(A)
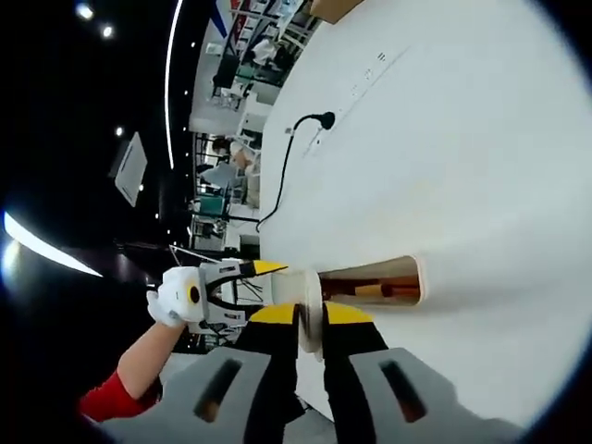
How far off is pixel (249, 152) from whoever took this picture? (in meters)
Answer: 2.22
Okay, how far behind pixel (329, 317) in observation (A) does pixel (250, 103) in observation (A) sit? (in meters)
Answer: 3.23
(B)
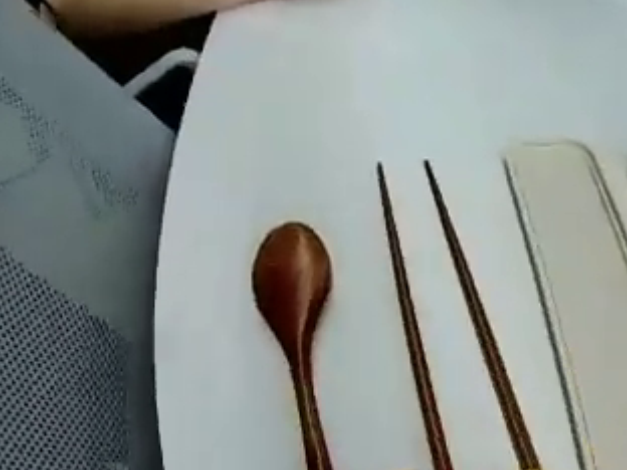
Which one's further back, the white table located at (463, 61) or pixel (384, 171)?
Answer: white table located at (463, 61)
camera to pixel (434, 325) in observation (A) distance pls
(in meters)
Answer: 0.14
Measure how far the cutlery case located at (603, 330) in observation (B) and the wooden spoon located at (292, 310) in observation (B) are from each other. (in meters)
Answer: 0.14
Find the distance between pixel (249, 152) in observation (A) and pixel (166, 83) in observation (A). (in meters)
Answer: 3.51
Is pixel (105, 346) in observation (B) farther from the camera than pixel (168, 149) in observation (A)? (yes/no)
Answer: No
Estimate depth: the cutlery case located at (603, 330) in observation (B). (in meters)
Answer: 0.16
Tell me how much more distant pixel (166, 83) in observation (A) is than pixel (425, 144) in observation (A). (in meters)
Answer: 2.68
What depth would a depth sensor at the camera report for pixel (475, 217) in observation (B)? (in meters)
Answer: 0.21
